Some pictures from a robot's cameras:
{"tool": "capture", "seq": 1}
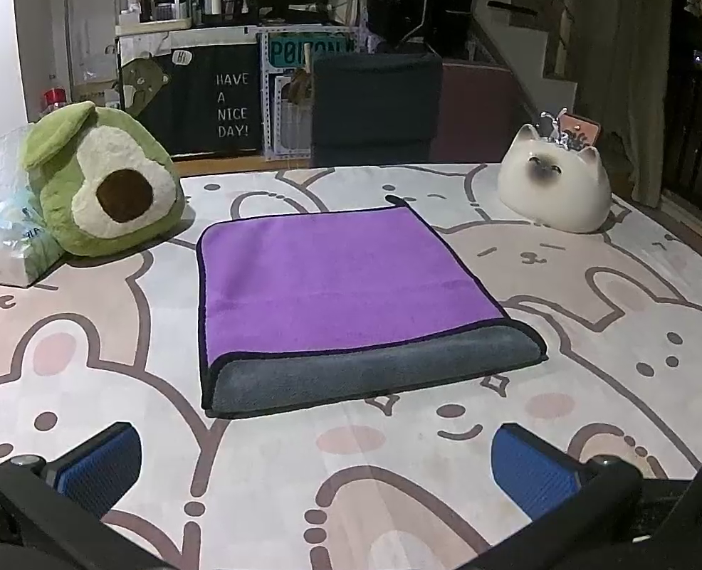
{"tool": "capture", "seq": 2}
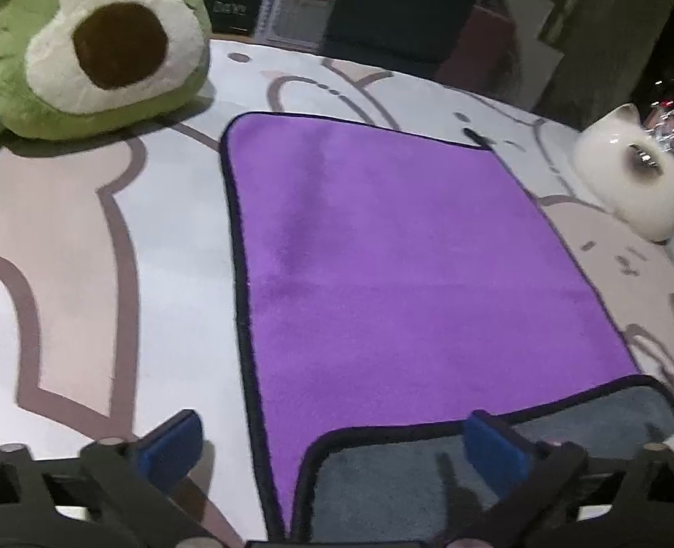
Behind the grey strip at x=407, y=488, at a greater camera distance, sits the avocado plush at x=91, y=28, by 58 mm.
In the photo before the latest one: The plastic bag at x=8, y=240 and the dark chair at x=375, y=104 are 1128 mm apart.
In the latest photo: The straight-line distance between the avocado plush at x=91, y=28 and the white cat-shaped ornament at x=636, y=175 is 561 mm.
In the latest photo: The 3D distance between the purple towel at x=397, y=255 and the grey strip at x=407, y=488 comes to 150 mm.
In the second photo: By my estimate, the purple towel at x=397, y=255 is 285 mm from the camera.
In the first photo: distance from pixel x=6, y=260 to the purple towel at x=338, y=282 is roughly 371 mm
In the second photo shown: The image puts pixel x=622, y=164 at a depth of 466 mm.
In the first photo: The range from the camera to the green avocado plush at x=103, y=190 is 546 mm.
